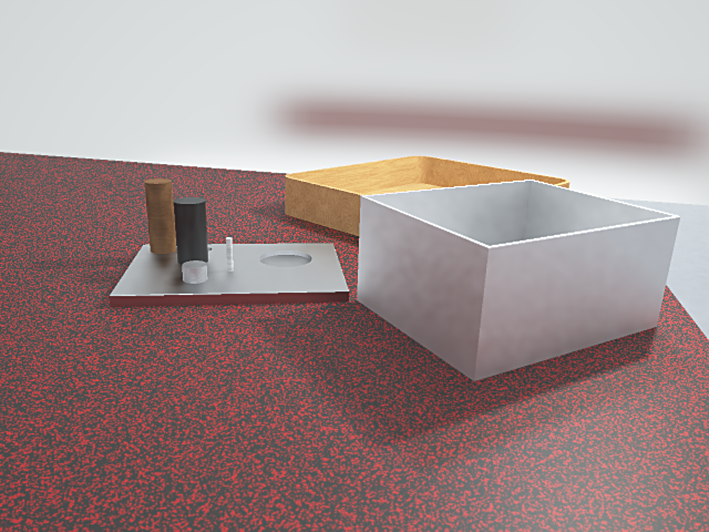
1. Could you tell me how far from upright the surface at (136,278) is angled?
90 deg
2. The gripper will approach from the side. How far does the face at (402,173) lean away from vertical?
0 deg
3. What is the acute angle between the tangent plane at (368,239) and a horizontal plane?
90 deg
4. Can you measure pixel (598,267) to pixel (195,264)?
31 centimeters
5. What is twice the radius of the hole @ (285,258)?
5 centimeters
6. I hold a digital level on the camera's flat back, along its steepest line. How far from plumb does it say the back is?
19 deg
